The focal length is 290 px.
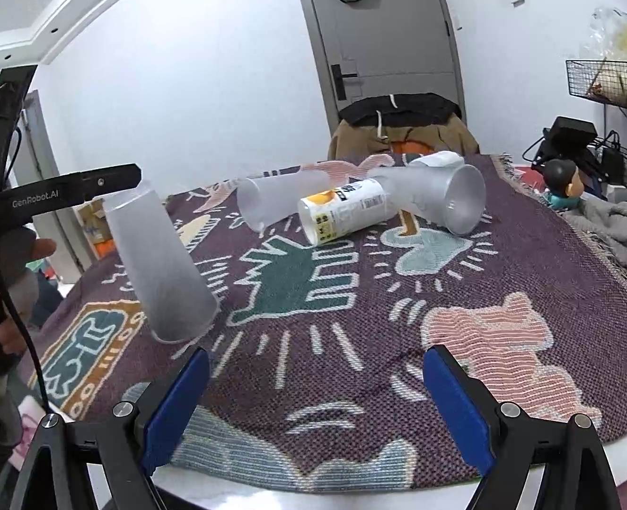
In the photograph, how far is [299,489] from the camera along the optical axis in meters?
0.128

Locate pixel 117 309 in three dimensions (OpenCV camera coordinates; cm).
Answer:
(-27.4, 7.3, 33.5)

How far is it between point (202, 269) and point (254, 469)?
29.6cm

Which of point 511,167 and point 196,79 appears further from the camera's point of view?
point 196,79

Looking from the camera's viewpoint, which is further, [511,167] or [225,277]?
[511,167]

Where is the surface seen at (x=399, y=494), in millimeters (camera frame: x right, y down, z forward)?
(48, 132, 116)

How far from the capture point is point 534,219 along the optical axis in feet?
1.014

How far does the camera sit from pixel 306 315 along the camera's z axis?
26.3 cm

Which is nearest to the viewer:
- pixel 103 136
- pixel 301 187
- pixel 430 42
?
pixel 301 187

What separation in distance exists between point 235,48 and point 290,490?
205.4 cm

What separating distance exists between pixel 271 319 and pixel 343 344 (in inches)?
3.03

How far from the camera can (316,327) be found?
0.246 meters

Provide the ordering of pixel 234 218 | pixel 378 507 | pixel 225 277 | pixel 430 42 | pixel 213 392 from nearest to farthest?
pixel 378 507
pixel 213 392
pixel 225 277
pixel 234 218
pixel 430 42

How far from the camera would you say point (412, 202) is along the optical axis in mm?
363

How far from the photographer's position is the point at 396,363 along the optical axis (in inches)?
7.77

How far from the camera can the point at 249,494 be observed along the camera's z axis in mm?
131

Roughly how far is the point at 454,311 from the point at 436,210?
0.471 ft

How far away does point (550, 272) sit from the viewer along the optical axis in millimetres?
222

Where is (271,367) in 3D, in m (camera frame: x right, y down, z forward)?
(-0.034, 0.089, 0.218)

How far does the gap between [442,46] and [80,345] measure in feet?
6.807

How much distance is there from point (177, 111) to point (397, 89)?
1484 mm

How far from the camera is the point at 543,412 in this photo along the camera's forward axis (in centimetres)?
12.2
